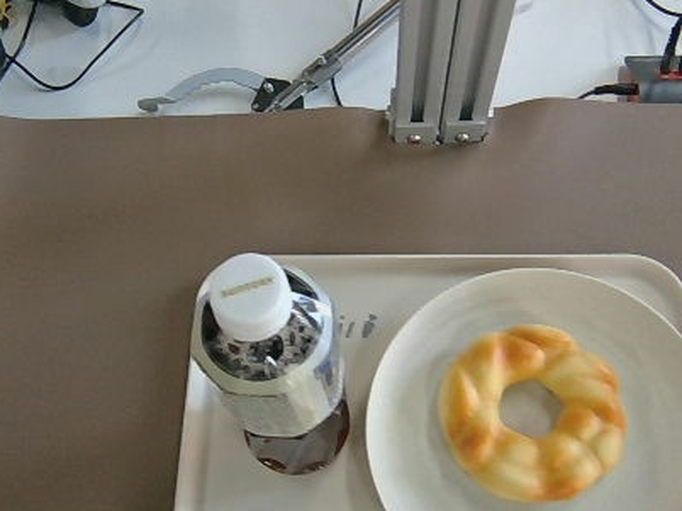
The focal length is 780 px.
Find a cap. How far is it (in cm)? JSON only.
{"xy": [248, 284], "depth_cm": 33.3}
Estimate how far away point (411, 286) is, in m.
0.511
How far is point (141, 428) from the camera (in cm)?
49.7
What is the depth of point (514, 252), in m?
0.512
